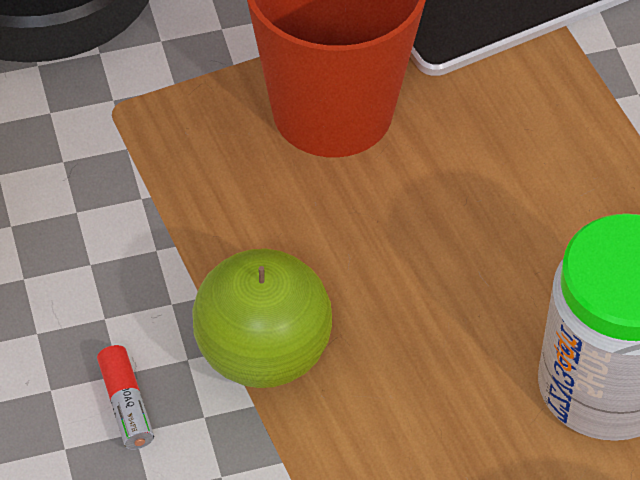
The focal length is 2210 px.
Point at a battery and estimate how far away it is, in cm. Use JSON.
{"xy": [125, 397], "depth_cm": 101.6}
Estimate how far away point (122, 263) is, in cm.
107.8
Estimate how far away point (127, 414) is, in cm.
101.1
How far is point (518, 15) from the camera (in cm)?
116.5
